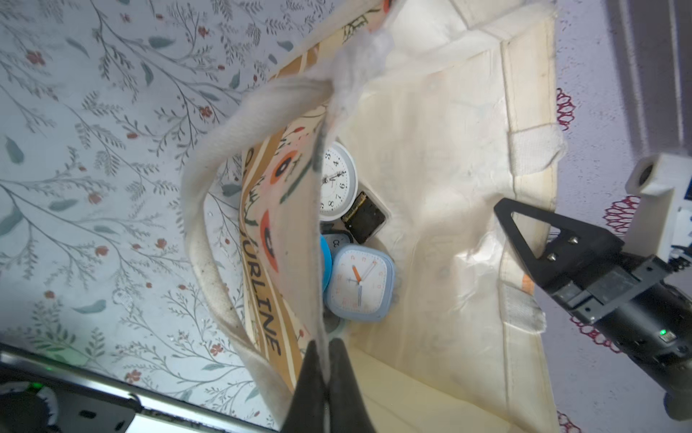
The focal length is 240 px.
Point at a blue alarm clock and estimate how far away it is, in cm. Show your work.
Pixel: (361, 284)
Opposite edges: (331, 277), (392, 290)
Apparent size = sqrt((392 - 331)^2 + (290 - 277)^2) = 62 px
True size ≈ 8.3 cm
Distance = focal length * true size / apparent size = 240 * 8.3 / 62 = 32.1 cm
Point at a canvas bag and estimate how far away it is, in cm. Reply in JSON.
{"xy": [491, 51], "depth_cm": 21.0}
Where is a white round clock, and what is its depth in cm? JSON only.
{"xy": [344, 194], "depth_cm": 34.3}
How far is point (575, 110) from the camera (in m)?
0.498
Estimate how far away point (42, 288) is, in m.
0.254
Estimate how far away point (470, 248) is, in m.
0.295
